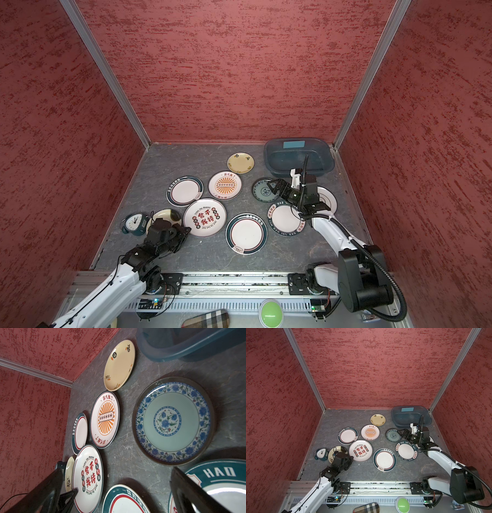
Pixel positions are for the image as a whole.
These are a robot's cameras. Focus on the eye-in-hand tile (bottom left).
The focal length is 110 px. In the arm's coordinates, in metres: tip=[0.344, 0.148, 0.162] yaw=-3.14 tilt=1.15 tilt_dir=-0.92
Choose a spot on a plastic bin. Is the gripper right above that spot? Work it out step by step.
Plastic bin: pixel (189, 348)
Going straight down, the gripper lands at: (182, 465)
Error right in the image ≈ 0.062 m
Error up in the image ≈ 0.119 m
Image right, in the arm's axes = (cos(yaw), sin(yaw)) = (cos(-3.14), sin(-3.14)) = (-1.000, -0.002)
Image up, in the arm's axes = (-sin(yaw), cos(yaw)) = (0.002, -1.000)
Move = error right × image right + error up × image up = 0.062 × (-1.000, -0.002) + 0.119 × (0.002, -1.000) = (-0.062, -0.119) m
Target = tip + move = (0.344, 0.148) + (-0.062, -0.119) = (0.282, 0.029) m
Length of the move = √((-0.062)² + (-0.119)²) = 0.134 m
Lined up (within 0.02 m)? 0.134 ≥ 0.02, so no
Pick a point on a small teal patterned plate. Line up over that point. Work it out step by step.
Small teal patterned plate: pixel (172, 420)
Going straight down, the gripper lands at: (182, 465)
Error right in the image ≈ -0.007 m
Error up in the image ≈ 0.070 m
Image right, in the arm's axes = (cos(yaw), sin(yaw)) = (cos(-3.14), sin(-3.14)) = (-1.000, -0.002)
Image up, in the arm's axes = (-sin(yaw), cos(yaw)) = (0.002, -1.000)
Move = error right × image right + error up × image up = -0.007 × (-1.000, -0.002) + 0.070 × (0.002, -1.000) = (0.007, -0.070) m
Target = tip + move = (0.344, 0.148) + (0.007, -0.070) = (0.351, 0.078) m
Length of the move = √(0.007² + (-0.070)²) = 0.070 m
Lined up already (within 0.02 m)? 0.070 ≥ 0.02, so no
